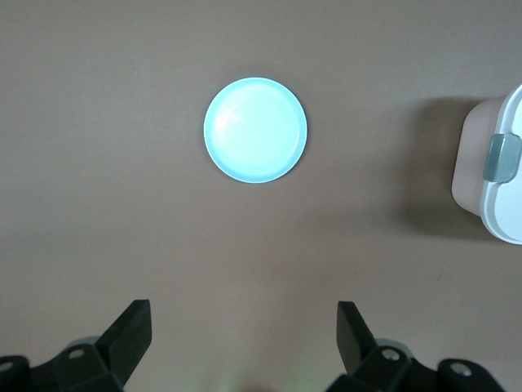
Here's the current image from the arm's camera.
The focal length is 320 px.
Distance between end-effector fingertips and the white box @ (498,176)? Around 0.432 m to the white box @ (498,176).
